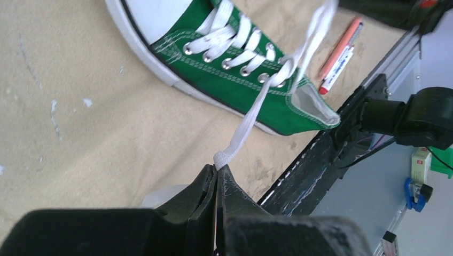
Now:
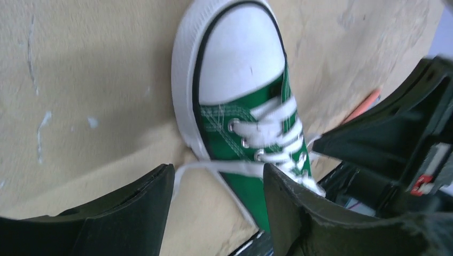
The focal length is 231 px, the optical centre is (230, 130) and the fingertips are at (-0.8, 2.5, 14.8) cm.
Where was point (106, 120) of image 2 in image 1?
[97, 98]
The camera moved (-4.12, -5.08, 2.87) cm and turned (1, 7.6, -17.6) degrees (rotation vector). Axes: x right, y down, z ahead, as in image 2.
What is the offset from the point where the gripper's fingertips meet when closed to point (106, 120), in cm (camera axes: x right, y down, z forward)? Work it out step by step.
Match in image 1: (97, 98)
Lens distortion: small
Without the rotation = (97, 98) rotated by (-1, -7.6, 17.6) degrees = (71, 53)
Shift in y = 53 - 120 = -67 px
Pixels from centre = 53 - 130 = -77 px
Depth = (focal length · move down - pixels from centre · move ahead) / shift = (231 · (-5.08) - (-77) · 2.87) / (-67) = (-1173.48 - (-220.99)) / (-67) = -952.49 / (-67) = 14.2 cm
Right of the camera = (x - centre x) · depth / focal length = (106 - 230) · 14.2 / 231 = -7.6 cm
Down from the camera = (y - centre y) · depth / focal length = (120 - 130) · 14.2 / 231 = -0.6 cm
Offset = (right, down, depth) - fingertips = (-7.6, -0.6, 14.2) - (-0.8, 2.5, 14.8) = (-6.8, -3.1, -0.6) cm
Between the fingers? no
